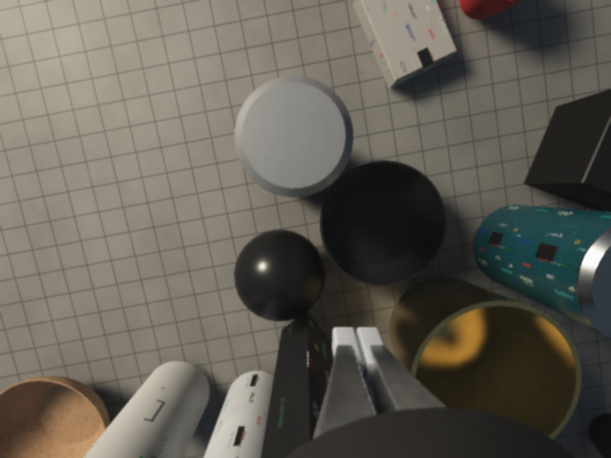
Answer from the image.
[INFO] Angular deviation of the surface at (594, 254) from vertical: 44°
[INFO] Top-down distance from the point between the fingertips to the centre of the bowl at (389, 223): 4.9 cm
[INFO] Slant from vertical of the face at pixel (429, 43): 90°
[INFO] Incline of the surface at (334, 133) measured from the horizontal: 0°
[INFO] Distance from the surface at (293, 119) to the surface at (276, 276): 11.0 cm
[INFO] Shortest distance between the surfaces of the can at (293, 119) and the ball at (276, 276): 2.7 cm
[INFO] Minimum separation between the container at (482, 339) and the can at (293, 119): 10.6 cm
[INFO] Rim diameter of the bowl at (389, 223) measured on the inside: 8.8 cm
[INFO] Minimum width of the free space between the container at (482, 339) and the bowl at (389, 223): 1.6 cm
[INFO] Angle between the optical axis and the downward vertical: 7°
